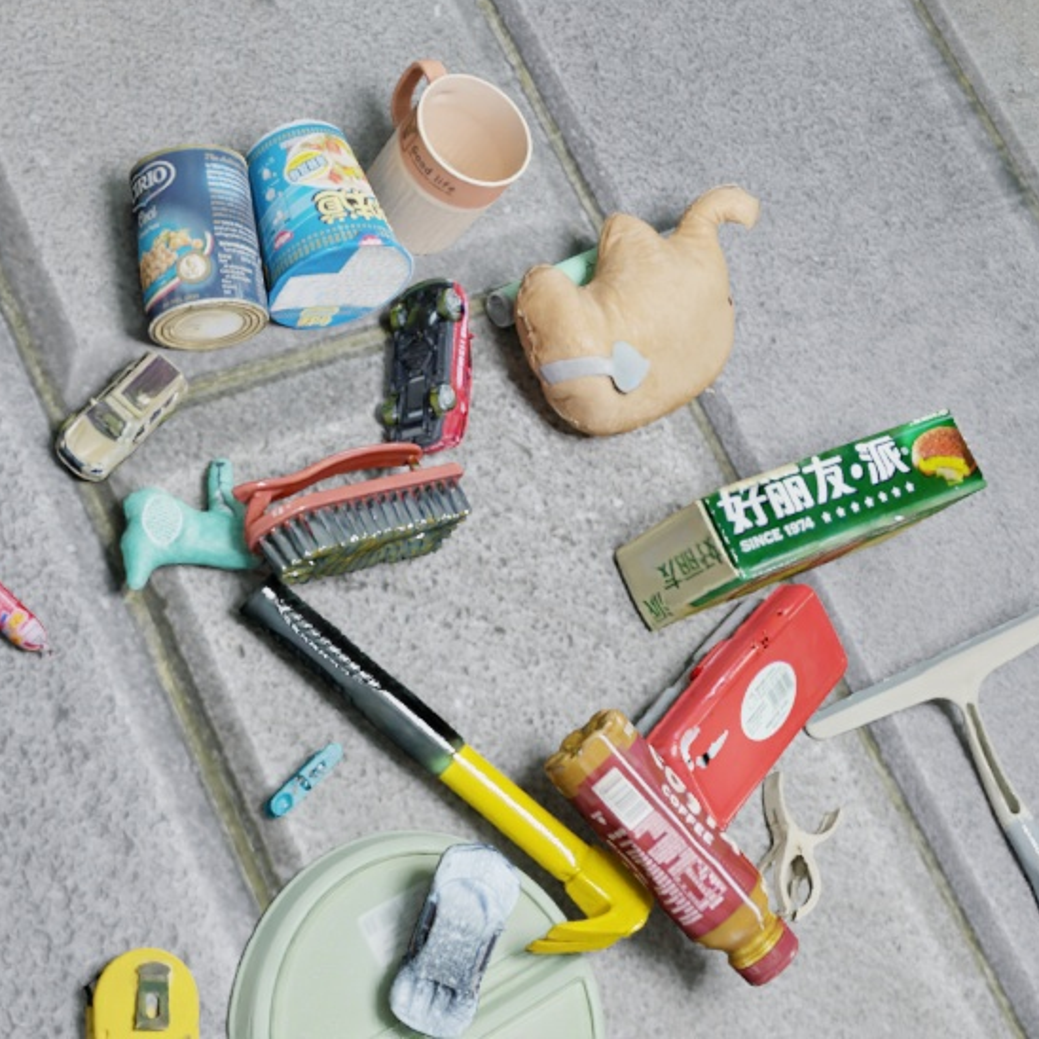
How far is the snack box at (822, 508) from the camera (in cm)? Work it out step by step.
Edge pixels: (625, 586), (968, 445)
True size ≈ 25.0 cm
Size in the image = √((968 − 625)² + (586 − 445)²) = 371 px
Focal length ≈ 1740 px
Distance from the camera = focal length × true size ÷ size in the image = 1740 × 25.0 ÷ 371 = 117.3 cm
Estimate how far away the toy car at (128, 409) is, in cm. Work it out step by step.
Edge pixels: (65, 467), (174, 364)
True size ≈ 8.9 cm
Size in the image = √((174 − 65)² + (467 − 364)²) = 150 px
Distance from the camera = focal length × true size ÷ size in the image = 1740 × 8.9 ÷ 150 = 103.2 cm
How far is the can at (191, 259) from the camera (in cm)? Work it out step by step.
Edge pixels: (183, 147), (212, 350)
True size ≈ 12.8 cm
Size in the image = √((212 − 183)² + (350 − 147)²) = 205 px
Distance from the camera = focal length × true size ÷ size in the image = 1740 × 12.8 ÷ 205 = 108.6 cm
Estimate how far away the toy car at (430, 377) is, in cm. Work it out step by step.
Edge pixels: (432, 279), (426, 454)
True size ≈ 11.4 cm
Size in the image = √((432 − 426)² + (454 − 279)²) = 175 px
Distance from the camera = focal length × true size ÷ size in the image = 1740 × 11.4 ÷ 175 = 113.3 cm
